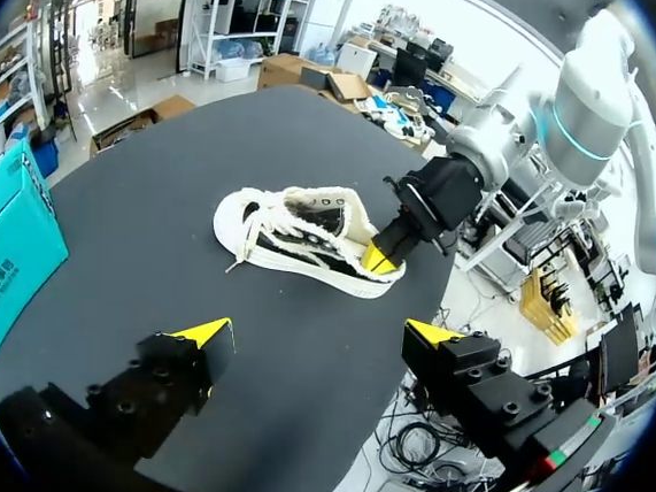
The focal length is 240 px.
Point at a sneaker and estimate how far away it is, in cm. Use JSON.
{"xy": [313, 232], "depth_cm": 24.8}
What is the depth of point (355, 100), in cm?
133.7
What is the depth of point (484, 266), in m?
1.46
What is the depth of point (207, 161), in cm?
39.8
